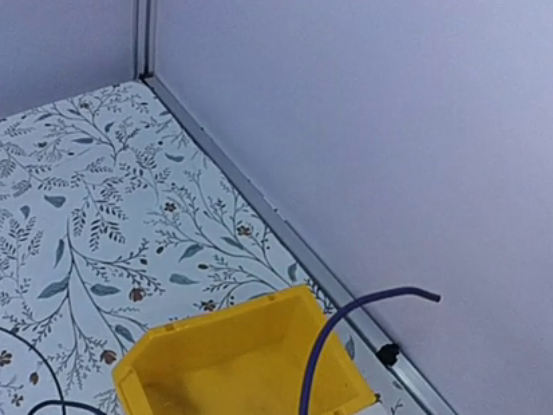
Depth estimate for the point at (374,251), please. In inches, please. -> 18.0 inches
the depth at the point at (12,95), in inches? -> 25.7 inches
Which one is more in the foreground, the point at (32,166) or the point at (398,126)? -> The point at (398,126)
